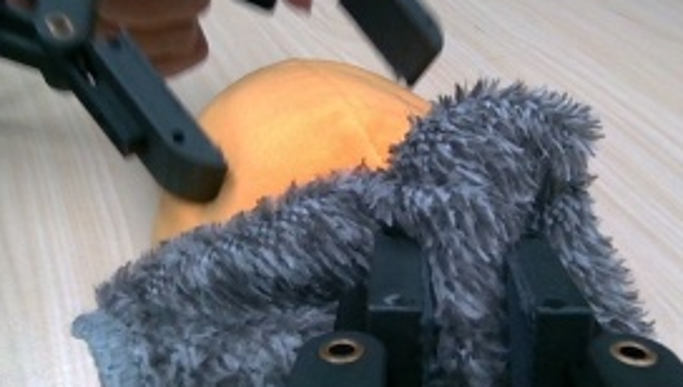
> How much farther than pixel x=320, y=292 is pixel x=347, y=51 from the camera (centimeters)?
30 centimetres.
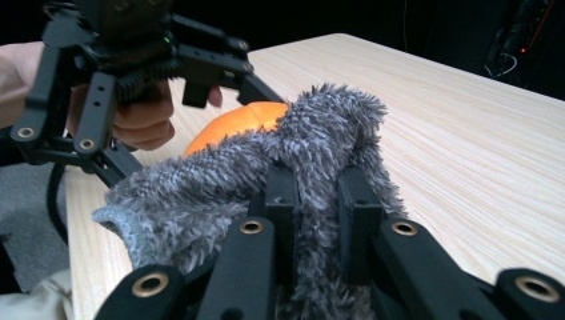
> How much farther than the cloth near x=319, y=154 is pixel x=431, y=72 from the camera (centimeters)?
41 centimetres.
